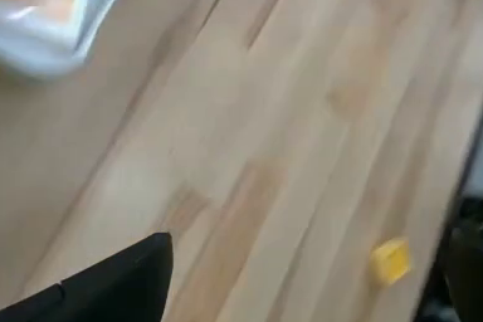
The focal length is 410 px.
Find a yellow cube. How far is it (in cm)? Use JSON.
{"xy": [391, 260], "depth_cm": 41.4}
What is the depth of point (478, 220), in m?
0.464
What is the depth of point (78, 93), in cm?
27.7
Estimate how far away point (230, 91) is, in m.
0.340
